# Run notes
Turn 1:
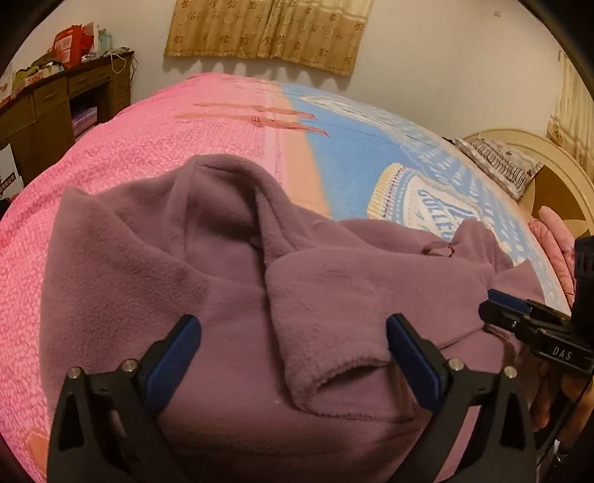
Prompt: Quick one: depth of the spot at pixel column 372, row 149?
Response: 39.2 centimetres

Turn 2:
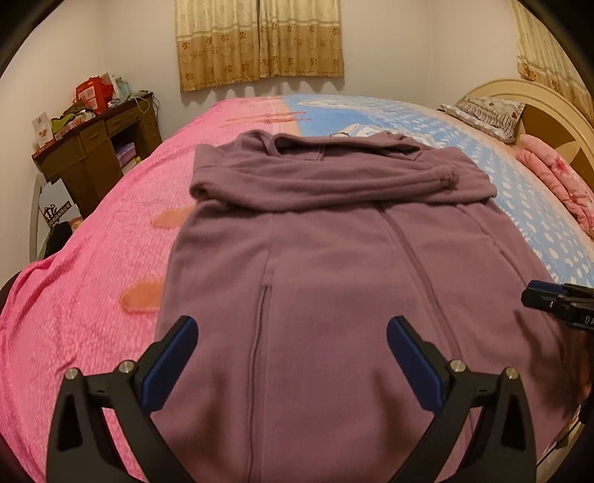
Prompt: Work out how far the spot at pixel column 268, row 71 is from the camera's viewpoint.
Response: 141.9 centimetres

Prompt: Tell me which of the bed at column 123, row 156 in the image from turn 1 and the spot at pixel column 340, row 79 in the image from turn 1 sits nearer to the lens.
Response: the bed at column 123, row 156 in the image from turn 1

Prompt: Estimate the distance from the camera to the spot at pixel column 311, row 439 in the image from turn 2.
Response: 10.3 centimetres

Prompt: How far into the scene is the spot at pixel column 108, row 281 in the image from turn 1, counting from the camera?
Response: 8.9 centimetres

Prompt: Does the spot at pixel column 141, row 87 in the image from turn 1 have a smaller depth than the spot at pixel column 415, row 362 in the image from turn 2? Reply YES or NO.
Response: NO

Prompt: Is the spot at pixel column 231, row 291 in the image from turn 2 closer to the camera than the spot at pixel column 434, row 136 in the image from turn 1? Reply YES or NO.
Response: YES

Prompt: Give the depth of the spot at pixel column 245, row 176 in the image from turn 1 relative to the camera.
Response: 14.0 centimetres

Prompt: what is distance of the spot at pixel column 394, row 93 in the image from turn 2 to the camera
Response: 157.5 centimetres

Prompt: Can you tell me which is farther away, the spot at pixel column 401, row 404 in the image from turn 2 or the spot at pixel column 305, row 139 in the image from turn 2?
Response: the spot at pixel column 305, row 139 in the image from turn 2

